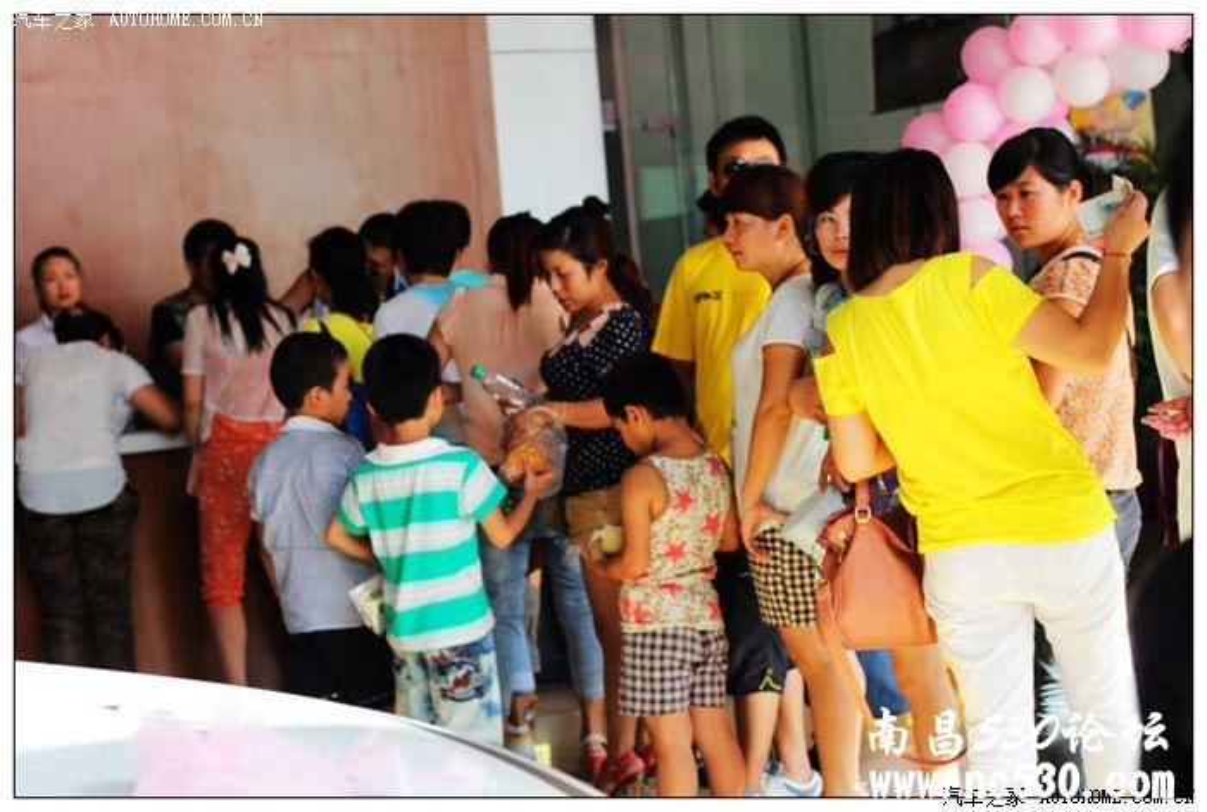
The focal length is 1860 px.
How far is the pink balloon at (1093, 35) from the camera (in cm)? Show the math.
Edge pixels: (1058, 29), (1121, 29)
True size ≈ 19.9 cm
Size in the image = 1121 - 1058 = 63 px
Depth = focal length × true size / size in the image = 1860 × 19.9 / 63 = 587.5 cm
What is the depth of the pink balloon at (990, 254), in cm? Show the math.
Edge pixels: (961, 242), (1012, 262)
True size ≈ 18.5 cm
Size in the image = √((1012 - 961)² + (262 - 242)²) = 55 px
Depth = focal length × true size / size in the image = 1860 × 18.5 / 55 = 625.6 cm
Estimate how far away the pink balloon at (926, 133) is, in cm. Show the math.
Edge pixels: (901, 140), (952, 140)
True size ≈ 17.2 cm
Size in the image = 952 - 901 = 51 px
Depth = focal length × true size / size in the image = 1860 × 17.2 / 51 = 627.3 cm
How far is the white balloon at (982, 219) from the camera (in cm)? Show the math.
Edge pixels: (963, 201), (976, 247)
True size ≈ 15.9 cm
Size in the image = √((976 - 963)² + (247 - 201)²) = 48 px
Depth = focal length × true size / size in the image = 1860 × 15.9 / 48 = 616.1 cm
